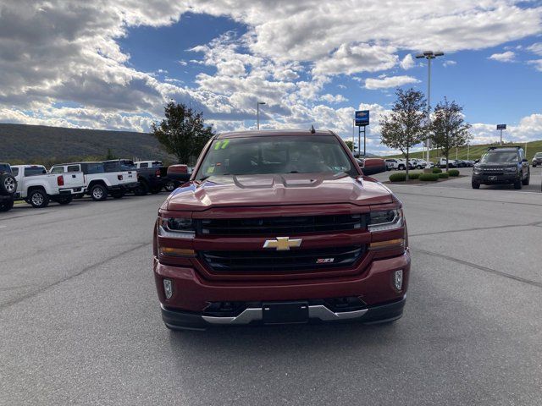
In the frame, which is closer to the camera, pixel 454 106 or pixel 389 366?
pixel 389 366

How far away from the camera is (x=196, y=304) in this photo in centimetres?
294

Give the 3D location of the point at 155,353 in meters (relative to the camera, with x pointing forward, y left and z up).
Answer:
(3.24, 0.91, -1.18)

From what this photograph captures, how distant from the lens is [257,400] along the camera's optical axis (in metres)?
2.57

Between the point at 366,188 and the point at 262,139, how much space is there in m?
1.81

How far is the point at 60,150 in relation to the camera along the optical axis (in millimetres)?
64500

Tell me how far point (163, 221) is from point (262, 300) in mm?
932

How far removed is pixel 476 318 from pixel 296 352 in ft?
5.88

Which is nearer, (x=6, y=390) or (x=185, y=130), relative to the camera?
(x=6, y=390)

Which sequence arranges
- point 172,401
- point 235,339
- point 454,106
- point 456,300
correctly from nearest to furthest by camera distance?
point 172,401 → point 235,339 → point 456,300 → point 454,106

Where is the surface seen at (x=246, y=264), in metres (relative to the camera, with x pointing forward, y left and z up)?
(2.96, 0.17, -0.44)

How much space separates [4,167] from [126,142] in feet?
207

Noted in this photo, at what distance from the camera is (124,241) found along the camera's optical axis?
8.10m

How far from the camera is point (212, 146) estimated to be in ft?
16.1

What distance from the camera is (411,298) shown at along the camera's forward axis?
170 inches

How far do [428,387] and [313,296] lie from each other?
93 cm

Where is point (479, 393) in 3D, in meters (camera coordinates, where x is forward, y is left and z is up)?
(2.59, -1.31, -1.20)

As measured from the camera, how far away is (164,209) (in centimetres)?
308

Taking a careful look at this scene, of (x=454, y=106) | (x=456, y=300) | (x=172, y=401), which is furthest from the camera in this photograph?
(x=454, y=106)

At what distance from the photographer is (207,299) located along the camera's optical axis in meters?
2.91

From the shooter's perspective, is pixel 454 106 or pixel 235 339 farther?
pixel 454 106

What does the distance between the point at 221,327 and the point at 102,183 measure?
19.5 m

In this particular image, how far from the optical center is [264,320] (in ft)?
9.41
